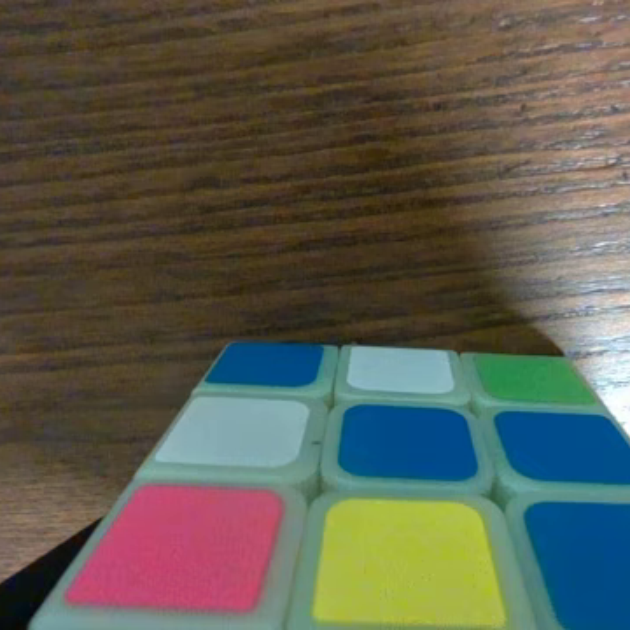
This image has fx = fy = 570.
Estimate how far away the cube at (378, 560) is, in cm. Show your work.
Real size ≈ 1.9 cm
Opposite edges: (299, 561), (513, 560)
Apparent size = √((513 - 299)² + (561 - 560)²) = 214 px
Distance = focal length × real size / apparent size = 570 × 1.9 / 214 = 5.1 cm
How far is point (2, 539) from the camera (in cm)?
10.8
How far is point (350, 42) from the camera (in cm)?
7.8
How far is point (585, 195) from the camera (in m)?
0.085
